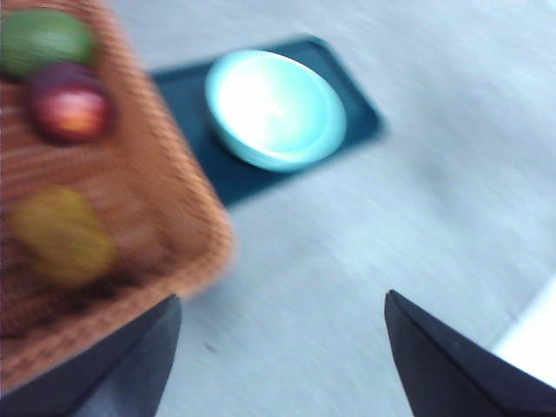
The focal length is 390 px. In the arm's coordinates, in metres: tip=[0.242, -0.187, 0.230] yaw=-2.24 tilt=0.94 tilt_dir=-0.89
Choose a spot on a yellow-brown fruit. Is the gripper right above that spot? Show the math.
Yellow-brown fruit: pixel (65, 235)
Going straight down, the gripper lands at: (205, 390)
Error right in the picture ≈ -0.105 m
Error up in the picture ≈ 0.079 m
Picture right, in the arm's axes = (cos(yaw), sin(yaw)) = (cos(-2.24), sin(-2.24)) = (-0.620, -0.784)
Picture up, in the arm's axes = (-sin(yaw), cos(yaw)) = (0.784, -0.620)
Move = error right × picture right + error up × picture up = -0.105 × (-0.620, -0.784) + 0.079 × (0.784, -0.620) = (0.127, 0.033) m
Goal = tip + move = (0.242, -0.187) + (0.127, 0.033) = (0.369, -0.154) m
Length of the move = √(0.127² + 0.033²) = 0.131 m
Lined up (within 0.02 m)? 0.131 ≥ 0.02, so no
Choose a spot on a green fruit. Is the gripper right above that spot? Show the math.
Green fruit: pixel (43, 36)
Going straight down, the gripper lands at: (205, 390)
Error right in the picture ≈ -0.157 m
Error up in the picture ≈ 0.234 m
Picture right, in the arm's axes = (cos(yaw), sin(yaw)) = (cos(-2.24), sin(-2.24)) = (-0.620, -0.784)
Picture up, in the arm's axes = (-sin(yaw), cos(yaw)) = (0.784, -0.620)
Move = error right × picture right + error up × picture up = -0.157 × (-0.620, -0.784) + 0.234 × (0.784, -0.620) = (0.281, -0.022) m
Goal = tip + move = (0.242, -0.187) + (0.281, -0.022) = (0.523, -0.209) m
Length of the move = √(0.281² + (-0.022)²) = 0.282 m
Lined up (within 0.02 m)? 0.282 ≥ 0.02, so no
